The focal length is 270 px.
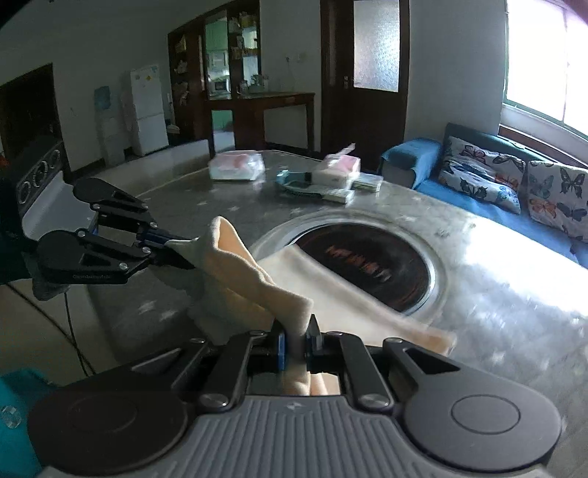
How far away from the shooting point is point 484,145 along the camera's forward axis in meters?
1.49

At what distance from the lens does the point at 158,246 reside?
0.743 ft

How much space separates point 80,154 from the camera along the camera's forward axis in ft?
10.00

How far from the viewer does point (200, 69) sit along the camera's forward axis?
11.315 ft

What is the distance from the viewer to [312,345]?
101mm

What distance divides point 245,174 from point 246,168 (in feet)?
0.05

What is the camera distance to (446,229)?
19.16 inches

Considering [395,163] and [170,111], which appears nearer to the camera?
[395,163]

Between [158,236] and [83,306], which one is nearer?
[158,236]

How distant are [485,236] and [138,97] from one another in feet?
14.19

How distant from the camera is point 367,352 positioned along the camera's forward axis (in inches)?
3.32

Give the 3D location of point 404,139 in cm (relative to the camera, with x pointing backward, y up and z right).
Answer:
(-202.1, 96.8, 92.4)

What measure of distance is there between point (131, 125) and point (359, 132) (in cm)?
333.4

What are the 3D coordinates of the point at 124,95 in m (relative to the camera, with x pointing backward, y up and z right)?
(-3.016, 2.408, -2.578)

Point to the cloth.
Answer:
(257, 283)

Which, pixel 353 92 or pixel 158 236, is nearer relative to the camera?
pixel 158 236

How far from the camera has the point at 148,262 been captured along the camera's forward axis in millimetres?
212

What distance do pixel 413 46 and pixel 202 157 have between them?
9.060 feet
